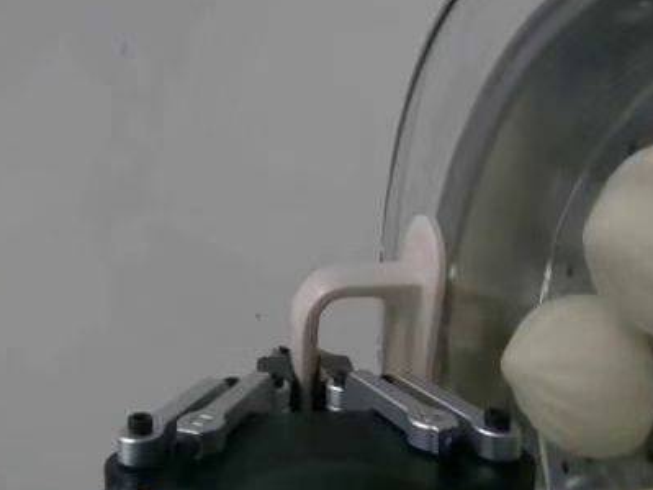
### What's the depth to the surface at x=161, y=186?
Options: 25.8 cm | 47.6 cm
47.6 cm

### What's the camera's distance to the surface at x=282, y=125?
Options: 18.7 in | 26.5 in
18.7 in

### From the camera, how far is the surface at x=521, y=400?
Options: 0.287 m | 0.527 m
0.287 m

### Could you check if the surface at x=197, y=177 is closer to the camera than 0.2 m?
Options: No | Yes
No

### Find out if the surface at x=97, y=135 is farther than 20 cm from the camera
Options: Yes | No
Yes

